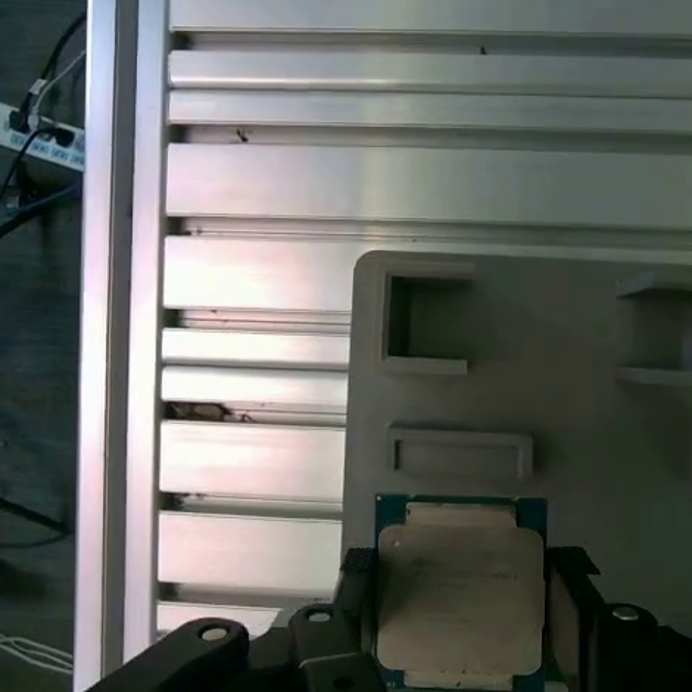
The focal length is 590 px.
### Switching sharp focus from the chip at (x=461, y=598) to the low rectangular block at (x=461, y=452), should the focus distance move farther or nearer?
Farther

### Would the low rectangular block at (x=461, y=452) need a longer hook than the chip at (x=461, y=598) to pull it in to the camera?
Yes

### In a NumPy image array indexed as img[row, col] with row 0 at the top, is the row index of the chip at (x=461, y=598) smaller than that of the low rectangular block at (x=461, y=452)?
No

